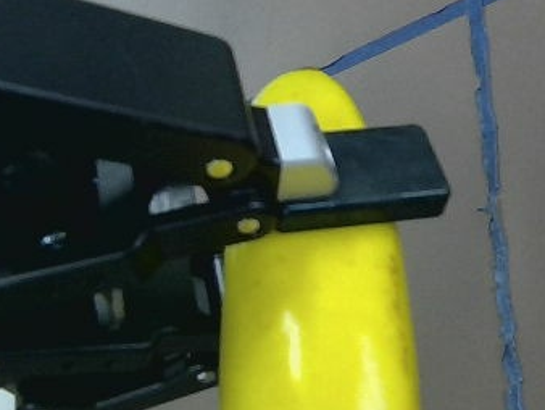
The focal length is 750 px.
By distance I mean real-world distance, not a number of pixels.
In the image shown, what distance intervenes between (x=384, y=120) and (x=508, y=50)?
7.4cm

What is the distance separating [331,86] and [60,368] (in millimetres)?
95

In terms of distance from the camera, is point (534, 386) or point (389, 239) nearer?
point (389, 239)

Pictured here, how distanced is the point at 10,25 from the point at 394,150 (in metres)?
0.08

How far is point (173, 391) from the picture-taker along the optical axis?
19.5 cm

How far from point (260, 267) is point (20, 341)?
0.06 m

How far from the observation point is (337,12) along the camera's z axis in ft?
1.46

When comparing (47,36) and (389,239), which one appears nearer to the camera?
(47,36)

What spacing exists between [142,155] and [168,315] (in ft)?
0.20

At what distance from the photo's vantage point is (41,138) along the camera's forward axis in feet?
0.41

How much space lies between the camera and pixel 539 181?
327 mm

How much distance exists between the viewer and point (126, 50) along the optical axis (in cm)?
13.2

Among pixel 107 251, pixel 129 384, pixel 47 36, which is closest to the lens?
pixel 47 36

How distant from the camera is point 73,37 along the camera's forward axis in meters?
0.13

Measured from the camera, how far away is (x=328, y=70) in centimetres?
43.8

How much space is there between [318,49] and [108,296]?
0.30 m

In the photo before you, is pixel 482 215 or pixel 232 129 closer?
pixel 232 129

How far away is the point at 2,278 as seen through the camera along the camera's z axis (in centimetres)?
14.8

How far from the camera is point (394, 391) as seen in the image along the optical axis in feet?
0.47

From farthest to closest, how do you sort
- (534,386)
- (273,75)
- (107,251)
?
(273,75)
(534,386)
(107,251)

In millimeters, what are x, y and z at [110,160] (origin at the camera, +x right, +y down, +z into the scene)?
(-29, -8, 131)

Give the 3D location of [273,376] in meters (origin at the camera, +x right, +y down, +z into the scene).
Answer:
(0.000, 0.034, 0.146)

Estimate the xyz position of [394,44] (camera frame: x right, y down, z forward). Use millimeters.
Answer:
(66, -87, 407)
